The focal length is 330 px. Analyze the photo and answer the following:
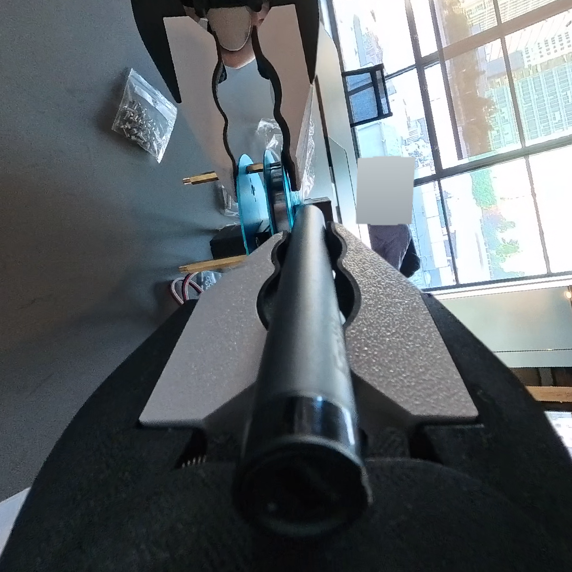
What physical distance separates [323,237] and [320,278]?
0.137ft

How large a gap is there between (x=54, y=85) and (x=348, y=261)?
0.691 feet

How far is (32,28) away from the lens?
0.618 ft

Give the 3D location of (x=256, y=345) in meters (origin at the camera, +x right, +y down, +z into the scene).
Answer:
(-0.007, 0.014, 0.081)

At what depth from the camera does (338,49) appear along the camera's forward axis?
360.5 centimetres

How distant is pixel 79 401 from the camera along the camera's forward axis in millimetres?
192

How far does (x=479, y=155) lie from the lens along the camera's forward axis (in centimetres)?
299.5

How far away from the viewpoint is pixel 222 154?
0.635ft

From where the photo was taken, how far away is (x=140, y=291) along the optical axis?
229 millimetres

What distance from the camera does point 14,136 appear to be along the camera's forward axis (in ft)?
0.582

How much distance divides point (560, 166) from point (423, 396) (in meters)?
3.752

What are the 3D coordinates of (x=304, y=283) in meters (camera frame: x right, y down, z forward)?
(0.005, -0.001, 0.085)

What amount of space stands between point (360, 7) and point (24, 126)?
15.135 feet

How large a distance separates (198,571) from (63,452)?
0.035 meters

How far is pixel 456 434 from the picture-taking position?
0.200 feet

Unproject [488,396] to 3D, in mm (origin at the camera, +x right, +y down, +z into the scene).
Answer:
(42, 23, 66)

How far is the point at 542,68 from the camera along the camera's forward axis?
262.4 cm

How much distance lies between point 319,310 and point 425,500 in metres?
0.038
